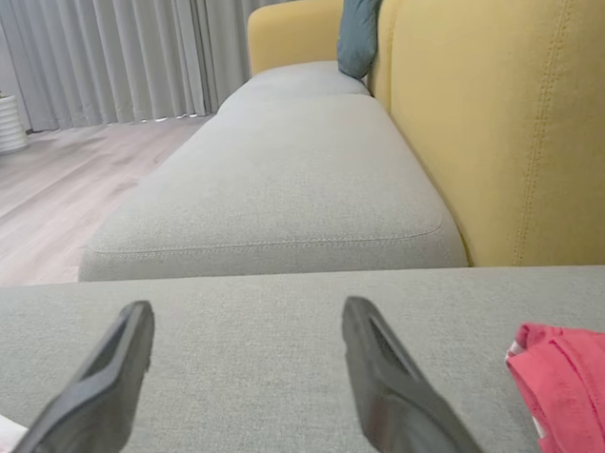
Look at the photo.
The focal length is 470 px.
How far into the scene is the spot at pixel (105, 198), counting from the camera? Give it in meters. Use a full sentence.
The estimated depth of the spot at pixel (105, 198) from the camera is 1.993 meters.
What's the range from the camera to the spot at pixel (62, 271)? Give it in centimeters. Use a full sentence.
Along the camera's viewing axis, the spot at pixel (62, 271) is 135.0 centimeters out.
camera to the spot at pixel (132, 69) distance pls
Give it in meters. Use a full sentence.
The spot at pixel (132, 69) sits 3.701 meters from the camera.
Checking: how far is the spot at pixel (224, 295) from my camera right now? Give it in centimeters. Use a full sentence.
Seen from the camera, the spot at pixel (224, 295) lies at a depth of 43.2 centimeters.
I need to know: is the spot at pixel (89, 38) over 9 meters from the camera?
Nope
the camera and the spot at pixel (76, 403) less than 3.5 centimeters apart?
Nope
